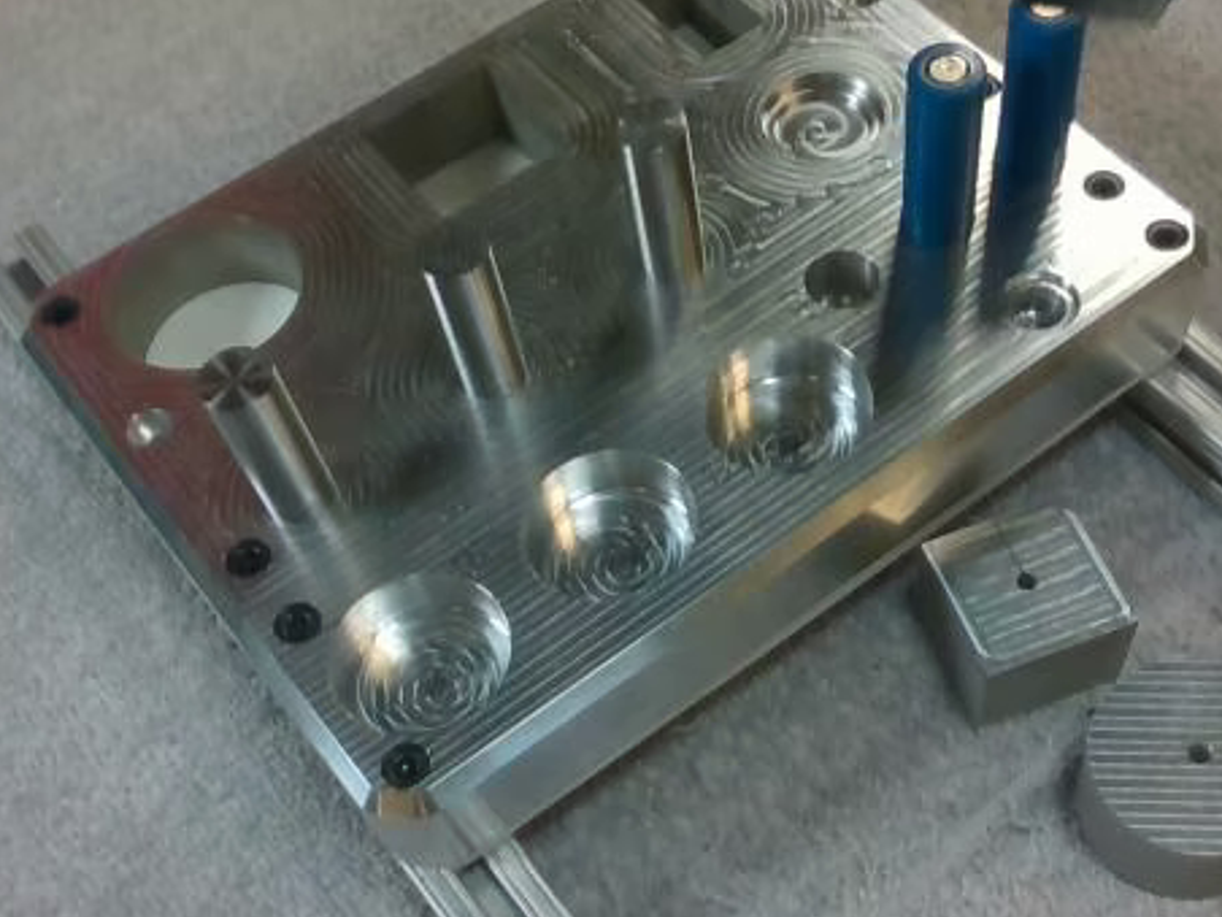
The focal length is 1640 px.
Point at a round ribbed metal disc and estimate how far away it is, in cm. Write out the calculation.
Location: (1196, 783)
Edge pixels: (1193, 664), (1193, 896)
Size in pixels = 896 - 664 = 232 px
True size ~ 5.3 cm
Distance from the camera = focal length * true size / size in pixels = 1640 * 5.3 / 232 = 37.5 cm
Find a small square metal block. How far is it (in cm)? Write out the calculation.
Location: (1025, 615)
Edge pixels: (937, 641), (1113, 576)
Size in pixels = sqrt((1113 - 937)**2 + (641 - 576)**2) = 188 px
True size ~ 4.4 cm
Distance from the camera = focal length * true size / size in pixels = 1640 * 4.4 / 188 = 38.4 cm
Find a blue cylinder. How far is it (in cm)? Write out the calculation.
Location: (950, 74)
Edge pixels: (940, 248), (949, 45)
Size in pixels = sqrt((949 - 940)**2 + (248 - 45)**2) = 203 px
True size ~ 4.8 cm
Distance from the camera = focal length * true size / size in pixels = 1640 * 4.8 / 203 = 38.8 cm
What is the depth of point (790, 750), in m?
0.409
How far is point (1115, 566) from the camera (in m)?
0.429
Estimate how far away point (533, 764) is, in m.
0.365
